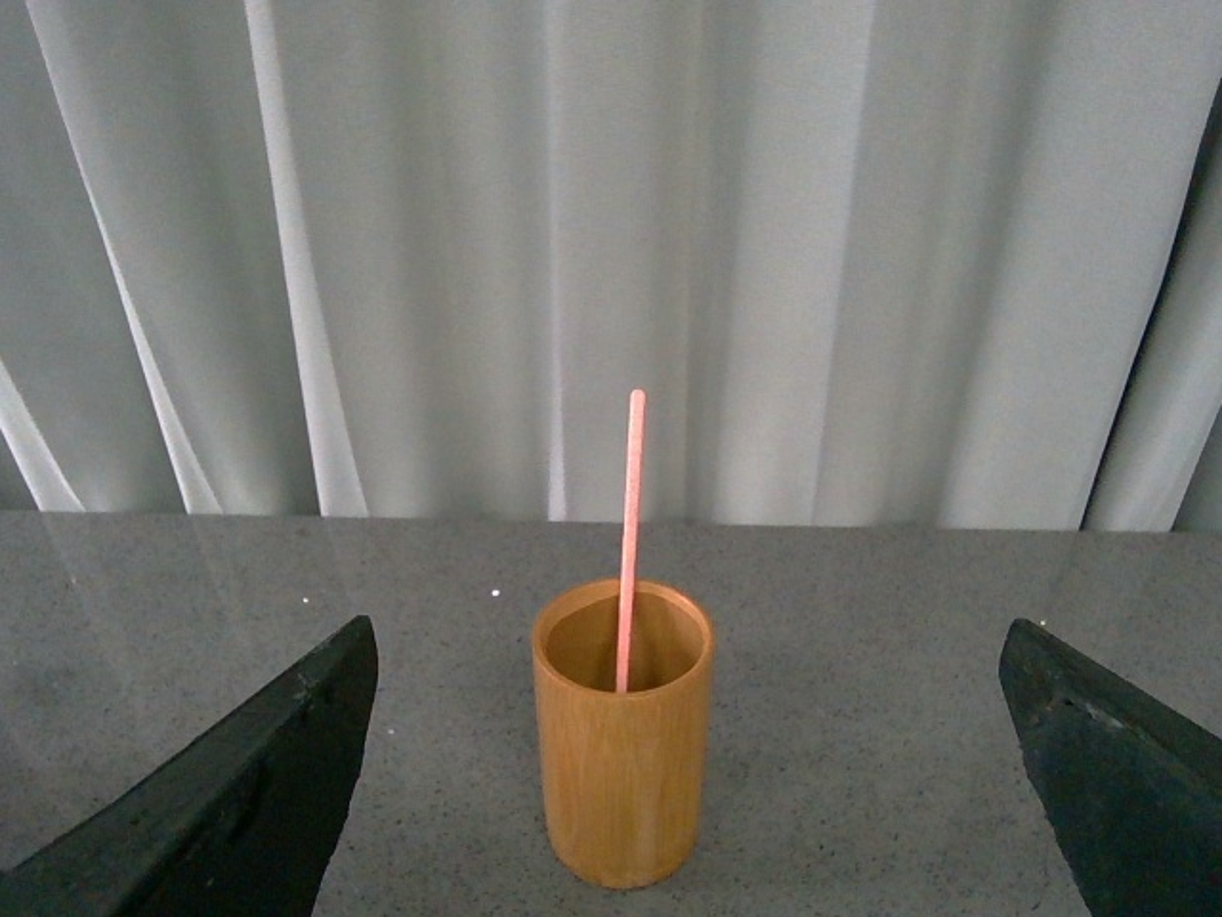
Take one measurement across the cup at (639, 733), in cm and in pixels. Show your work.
Actual size ≈ 7.4 cm
Opposite edges: (539, 733), (705, 733)
Apparent size = 705 - 539 = 166 px
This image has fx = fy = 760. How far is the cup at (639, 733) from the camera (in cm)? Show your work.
Depth = focal length · actual size / apparent size = 760 · 7.4 / 166 = 33.9 cm
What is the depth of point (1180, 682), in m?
0.493
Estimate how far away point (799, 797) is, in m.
0.415
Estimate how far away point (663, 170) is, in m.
0.516
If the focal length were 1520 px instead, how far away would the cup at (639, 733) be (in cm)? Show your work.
Depth = focal length · actual size / apparent size = 1520 · 7.4 / 166 = 67.8 cm
